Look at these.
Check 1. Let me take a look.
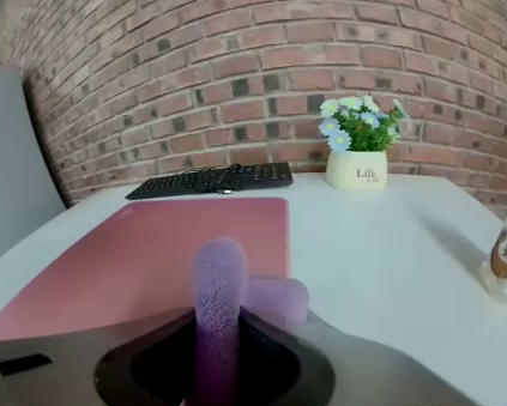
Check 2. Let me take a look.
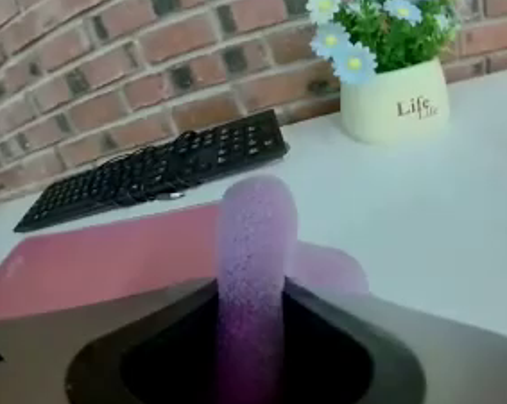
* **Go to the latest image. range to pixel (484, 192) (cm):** 18
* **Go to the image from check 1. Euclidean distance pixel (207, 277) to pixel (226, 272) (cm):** 1
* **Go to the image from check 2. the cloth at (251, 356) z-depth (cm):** 10
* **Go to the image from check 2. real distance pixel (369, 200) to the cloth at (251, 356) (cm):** 17
